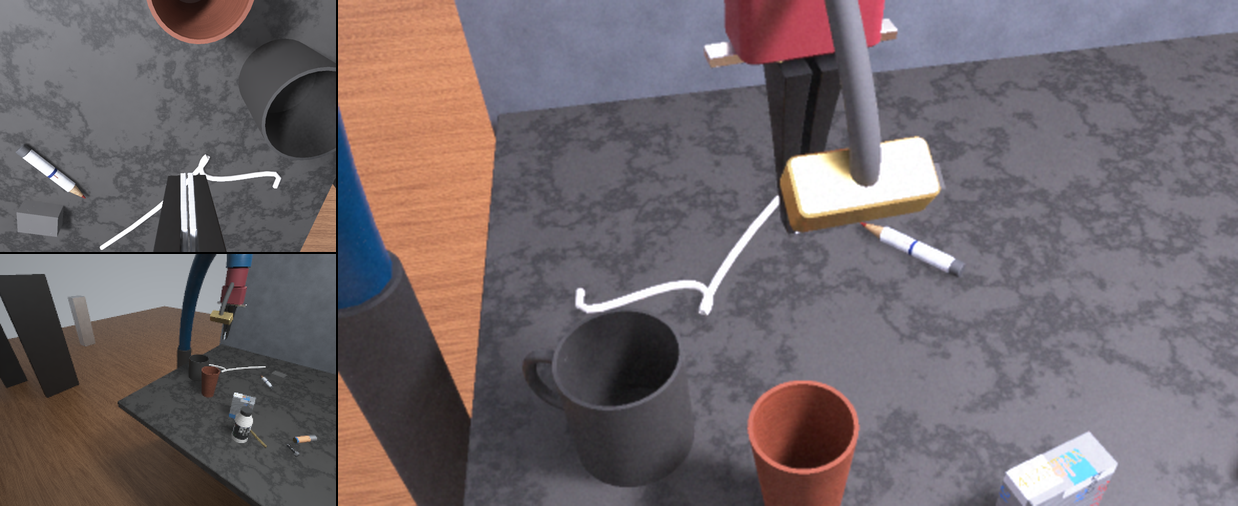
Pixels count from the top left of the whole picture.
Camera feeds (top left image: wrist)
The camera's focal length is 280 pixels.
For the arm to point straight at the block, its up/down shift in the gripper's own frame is 23.0 centimetres down.
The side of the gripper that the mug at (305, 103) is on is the right.
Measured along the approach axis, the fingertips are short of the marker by 21.0 centimetres.
